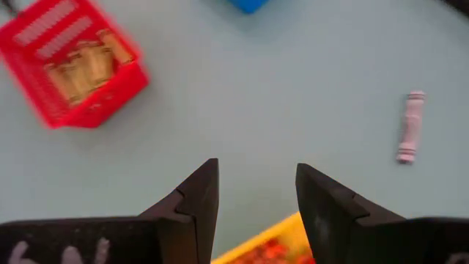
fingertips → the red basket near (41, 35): 32.2 cm.
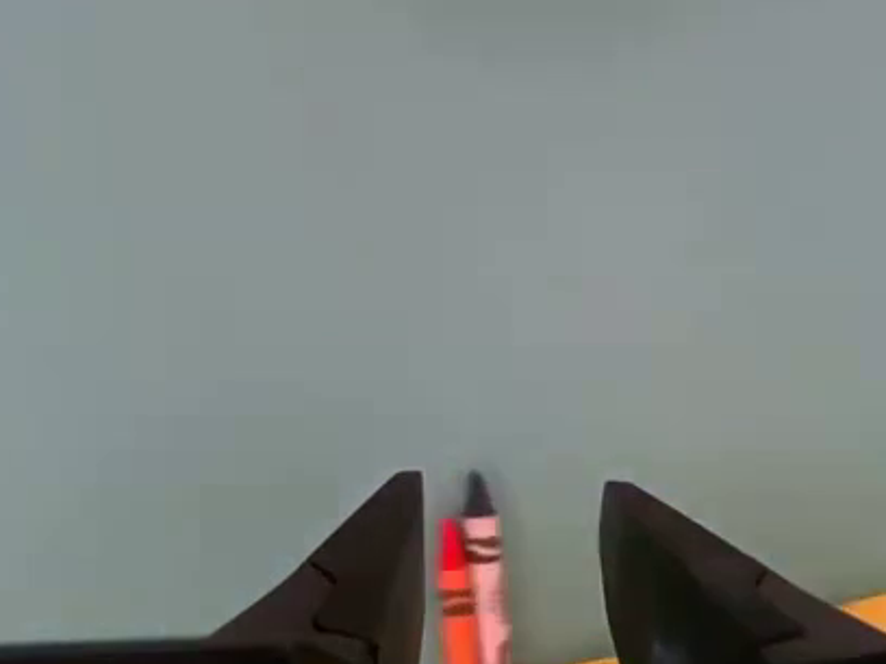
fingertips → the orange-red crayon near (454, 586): 7.8 cm.
